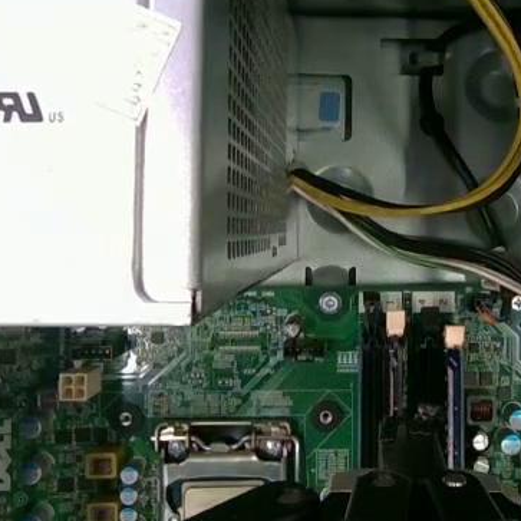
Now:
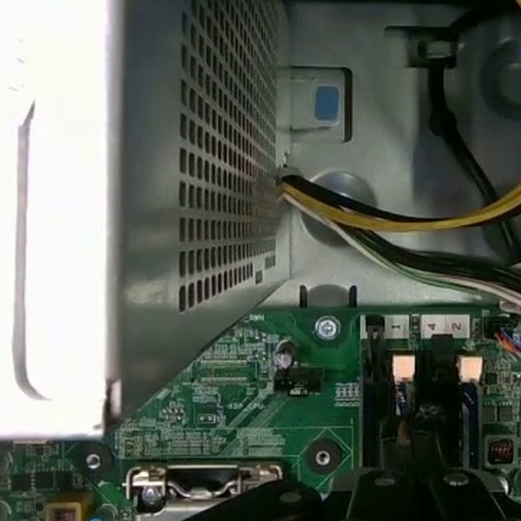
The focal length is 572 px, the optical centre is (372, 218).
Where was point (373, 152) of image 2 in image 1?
[370, 149]
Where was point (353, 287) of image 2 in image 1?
[353, 268]
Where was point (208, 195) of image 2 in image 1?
[243, 179]
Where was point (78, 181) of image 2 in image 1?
[174, 162]
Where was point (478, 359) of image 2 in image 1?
[461, 328]
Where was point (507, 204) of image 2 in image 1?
[482, 192]
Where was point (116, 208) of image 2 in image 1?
[198, 180]
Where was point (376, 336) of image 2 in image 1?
[373, 309]
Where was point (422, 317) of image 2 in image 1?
[413, 294]
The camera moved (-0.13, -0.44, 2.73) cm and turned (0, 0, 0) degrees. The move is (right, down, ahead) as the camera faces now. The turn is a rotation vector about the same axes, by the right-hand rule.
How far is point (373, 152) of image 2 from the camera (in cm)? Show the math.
In image 1: (370, 149)
Lens distortion: small
With the camera's turn undone = (370, 149) rotated by (0, 0, 0) degrees = (370, 149)
Disparity in x = 370 - 373 = -3 px, too small to triangulate
Depth by eye: about 20.3 cm
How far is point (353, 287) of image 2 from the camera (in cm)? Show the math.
In image 1: (353, 268)
Lens distortion: small
With the camera's turn undone = (353, 268) rotated by (0, 0, 0) degrees = (353, 268)
Disparity in y = 268 - 287 = -19 px
Pixels from centre = 268 - 218 = 50 px
Depth = (focal length * move down - pixels from centre * move ahead) / disparity = (572 * (-0.44) - 50 * 2.73) / (-19) = (-251.68 - 136.5) / (-19) = -388.18 / (-19) = 20.4 cm
